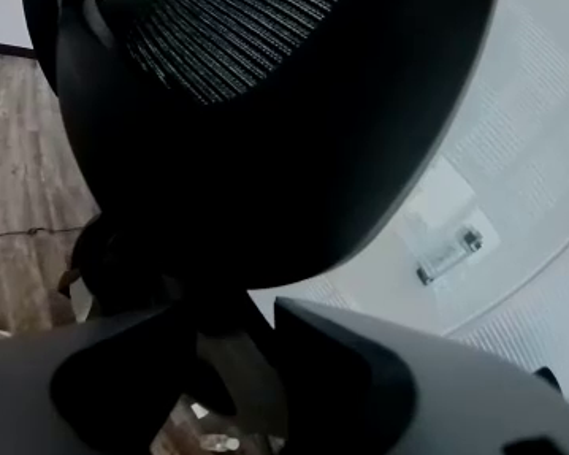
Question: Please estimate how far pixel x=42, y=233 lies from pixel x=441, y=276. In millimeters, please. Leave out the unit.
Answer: 1684

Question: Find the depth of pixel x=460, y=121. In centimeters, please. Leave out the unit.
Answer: 73.8

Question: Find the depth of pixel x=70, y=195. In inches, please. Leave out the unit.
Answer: 38.0

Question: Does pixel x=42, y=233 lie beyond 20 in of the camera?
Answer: yep

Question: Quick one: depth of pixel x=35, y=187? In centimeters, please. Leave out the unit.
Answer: 82.4

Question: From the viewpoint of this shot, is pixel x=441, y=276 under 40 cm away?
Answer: nope

